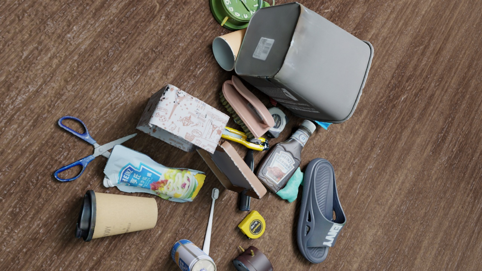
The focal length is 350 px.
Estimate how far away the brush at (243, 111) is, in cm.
77.1
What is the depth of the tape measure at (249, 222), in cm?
81.1
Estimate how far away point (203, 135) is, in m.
0.631
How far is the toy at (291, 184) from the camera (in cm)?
86.5
